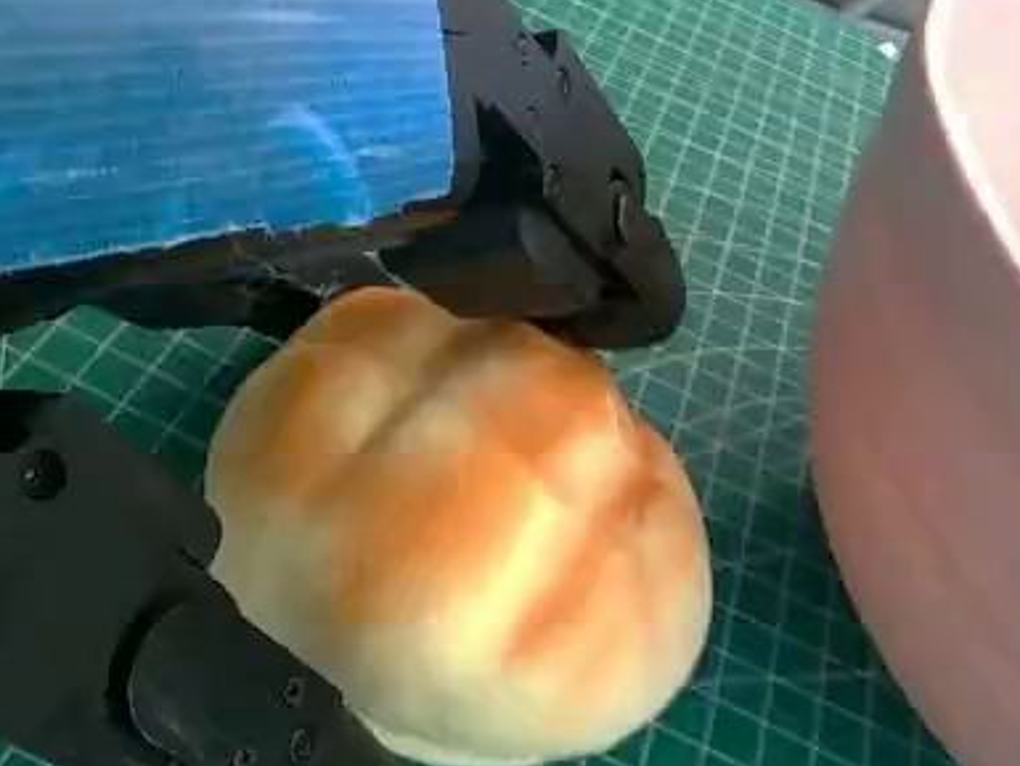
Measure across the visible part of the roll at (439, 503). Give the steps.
Real span ≈ 7.7 cm
Opposite edges: (276, 350), (660, 711)
Span in the image = √((660 − 276)² + (711 − 350)²) = 527 px
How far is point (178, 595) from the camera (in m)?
0.091
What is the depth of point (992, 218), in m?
0.121
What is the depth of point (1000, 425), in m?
0.121
